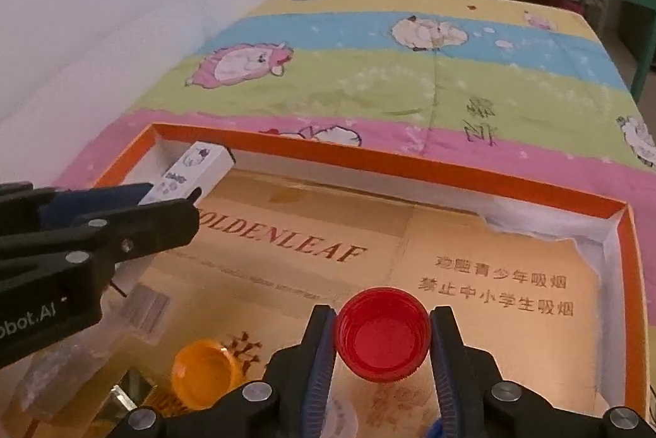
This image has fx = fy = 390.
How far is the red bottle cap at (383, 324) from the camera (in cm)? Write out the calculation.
Actual size ≈ 3.0 cm
Edge pixels: (383, 287), (383, 383)
Size in pixels = 383 - 287 = 96 px
Distance from the camera = focal length · actual size / size in pixels = 390 · 3.0 / 96 = 12.2 cm
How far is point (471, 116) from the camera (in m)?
0.274
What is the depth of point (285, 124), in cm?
27.4
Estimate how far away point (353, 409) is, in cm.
13.5
